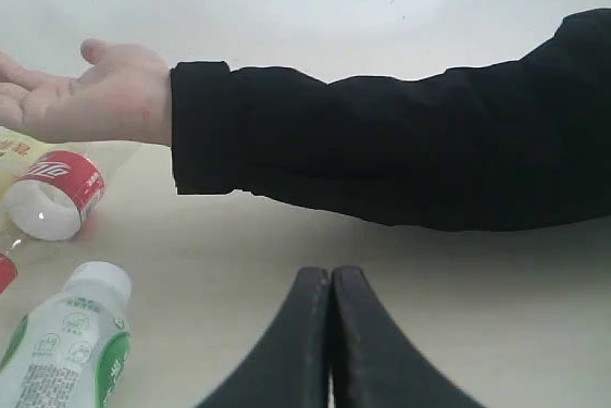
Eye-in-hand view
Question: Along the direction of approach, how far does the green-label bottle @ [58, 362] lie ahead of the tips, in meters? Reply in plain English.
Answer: The approach-axis offset between the TCP and the green-label bottle @ [58, 362] is 0.114 m.

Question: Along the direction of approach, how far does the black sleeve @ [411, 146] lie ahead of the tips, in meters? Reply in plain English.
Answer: The approach-axis offset between the TCP and the black sleeve @ [411, 146] is 0.190 m.

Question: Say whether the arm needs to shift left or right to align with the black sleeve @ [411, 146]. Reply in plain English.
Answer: To grasp the black sleeve @ [411, 146], the jaws have to slide right.

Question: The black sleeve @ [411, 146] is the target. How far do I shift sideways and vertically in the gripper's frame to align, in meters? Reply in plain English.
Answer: The sideways and vertical offset from the gripper's axis to the black sleeve @ [411, 146] is 0.051 m to the right and 0.028 m down.

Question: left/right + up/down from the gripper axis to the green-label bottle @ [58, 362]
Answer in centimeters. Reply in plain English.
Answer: The sideways and vertical offset from the gripper's axis to the green-label bottle @ [58, 362] is 13.0 cm to the left and 11.4 cm down.

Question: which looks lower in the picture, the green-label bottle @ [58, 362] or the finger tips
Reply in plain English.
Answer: The green-label bottle @ [58, 362] is lower in the picture.

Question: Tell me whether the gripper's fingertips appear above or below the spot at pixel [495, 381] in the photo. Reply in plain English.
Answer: The gripper's fingertips appear above the spot at pixel [495, 381] in the photo.

